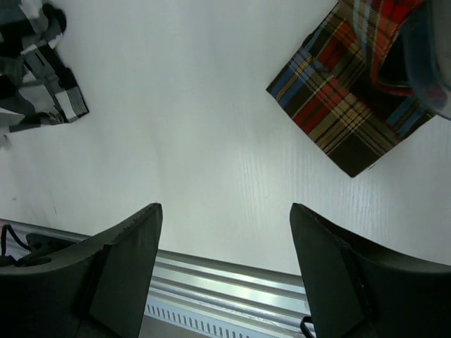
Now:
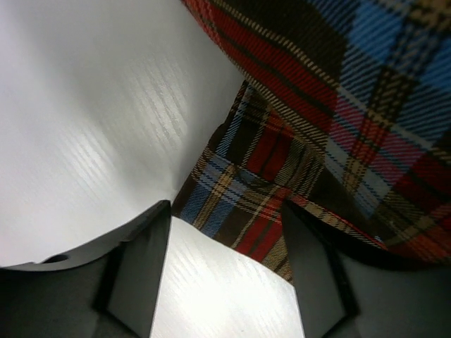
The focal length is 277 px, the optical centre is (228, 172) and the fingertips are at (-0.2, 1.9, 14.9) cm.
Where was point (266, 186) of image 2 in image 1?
[325, 72]
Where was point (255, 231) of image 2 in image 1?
[309, 105]
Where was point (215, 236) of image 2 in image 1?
[285, 107]
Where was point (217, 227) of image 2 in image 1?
[289, 99]
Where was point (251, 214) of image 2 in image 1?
[311, 92]
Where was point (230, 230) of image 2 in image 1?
[295, 103]
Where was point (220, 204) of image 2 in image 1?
[296, 81]
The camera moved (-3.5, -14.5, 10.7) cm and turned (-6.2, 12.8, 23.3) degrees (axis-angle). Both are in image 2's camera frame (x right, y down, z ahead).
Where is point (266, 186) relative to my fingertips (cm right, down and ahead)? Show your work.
Match in image 1: (325, 72)
Lens distortion: small
Without the rotation = (325, 72) rotated by (6.2, -12.8, -23.3) degrees = (211, 23)
Disparity in y = 23 − 186 = -163 px
Pixels from centre = 23 − 172 = -149 px
Depth = (focal length × move down − pixels from centre × move ahead) / disparity = (277 × (-14.5) − (-149) × 10.7) / (-163) = (-4016.5 − (-1594.3)) / (-163) = -2422.2 / (-163) = 14.9 cm
Right of the camera = (x − centre x) × depth / focal length = (266 − 228) × 14.9 / 277 = 2.0 cm
Down from the camera = (y − centre y) × depth / focal length = (186 − 172) × 14.9 / 277 = 0.8 cm
Offset = (right, down, depth) − fingertips = (2.0, 0.8, 14.9) − (-0.2, 1.9, 14.9) = (2.2, -1.1, 0.0) cm
If I closed now, would that point be between the fingertips? maybe
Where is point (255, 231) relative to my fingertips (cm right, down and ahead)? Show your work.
Match in image 1: (309, 105)
Lens distortion: small
Without the rotation = (309, 105) rotated by (6.2, -12.8, -23.3) degrees = (209, 61)
Disparity in y = 61 − 231 = -170 px
Pixels from centre = 61 − 172 = -111 px
Depth = (focal length × move down − pixels from centre × move ahead) / disparity = (277 × (-14.5) − (-111) × 10.7) / (-170) = (-4016.5 − (-1187.7)) / (-170) = -2828.8 / (-170) = 16.6 cm
Right of the camera = (x − centre x) × depth / focal length = (255 − 228) × 16.6 / 277 = 1.6 cm
Down from the camera = (y − centre y) × depth / focal length = (231 − 172) × 16.6 / 277 = 3.5 cm
Offset = (right, down, depth) − fingertips = (1.6, 3.5, 16.6) − (-0.2, 1.9, 14.9) = (1.8, 1.6, 1.7) cm
If I closed now, would that point be between the fingertips? no
